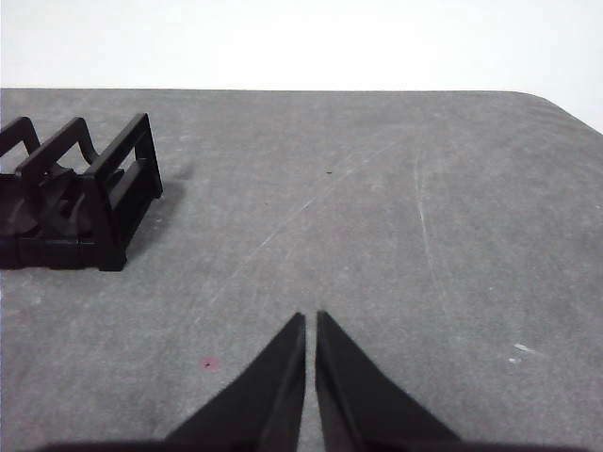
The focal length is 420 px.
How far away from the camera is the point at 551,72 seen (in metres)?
0.690

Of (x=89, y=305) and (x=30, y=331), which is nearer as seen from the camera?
(x=30, y=331)

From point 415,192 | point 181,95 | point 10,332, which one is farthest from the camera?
point 181,95

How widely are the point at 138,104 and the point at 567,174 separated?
563 millimetres

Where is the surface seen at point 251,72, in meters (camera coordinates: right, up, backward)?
(-0.092, 0.242, -0.674)

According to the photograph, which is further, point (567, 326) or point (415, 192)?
point (415, 192)

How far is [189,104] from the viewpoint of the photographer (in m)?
0.623

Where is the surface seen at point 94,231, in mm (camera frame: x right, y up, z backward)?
(-149, -5, -298)

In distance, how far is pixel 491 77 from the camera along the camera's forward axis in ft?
2.271

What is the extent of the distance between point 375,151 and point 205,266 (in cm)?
27.0

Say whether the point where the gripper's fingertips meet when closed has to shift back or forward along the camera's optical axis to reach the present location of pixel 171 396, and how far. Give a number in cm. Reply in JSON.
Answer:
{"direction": "forward", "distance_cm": 10.7}

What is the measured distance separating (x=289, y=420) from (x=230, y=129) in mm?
494

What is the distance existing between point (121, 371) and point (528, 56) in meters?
0.718

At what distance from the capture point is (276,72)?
0.677 m

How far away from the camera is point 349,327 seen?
27.4 centimetres

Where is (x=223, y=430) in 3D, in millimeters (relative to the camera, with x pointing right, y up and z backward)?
(-14, -33, -69)

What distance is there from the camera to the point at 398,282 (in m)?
0.311

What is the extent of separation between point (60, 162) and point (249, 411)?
467 mm

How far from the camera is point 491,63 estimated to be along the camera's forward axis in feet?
2.234

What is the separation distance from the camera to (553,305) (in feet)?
0.971

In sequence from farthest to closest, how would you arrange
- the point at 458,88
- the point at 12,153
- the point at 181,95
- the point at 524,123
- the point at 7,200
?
the point at 458,88, the point at 181,95, the point at 524,123, the point at 12,153, the point at 7,200

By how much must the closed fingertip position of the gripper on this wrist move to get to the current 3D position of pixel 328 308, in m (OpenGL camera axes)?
(0.012, -0.027, -0.165)

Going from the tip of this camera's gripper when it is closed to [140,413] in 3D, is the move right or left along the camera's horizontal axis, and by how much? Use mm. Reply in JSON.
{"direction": "left", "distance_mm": 88}

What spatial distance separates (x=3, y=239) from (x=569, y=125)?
66.7 cm

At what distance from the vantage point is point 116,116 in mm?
574

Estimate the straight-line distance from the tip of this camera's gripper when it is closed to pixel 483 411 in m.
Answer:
0.156

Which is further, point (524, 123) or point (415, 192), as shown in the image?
point (524, 123)
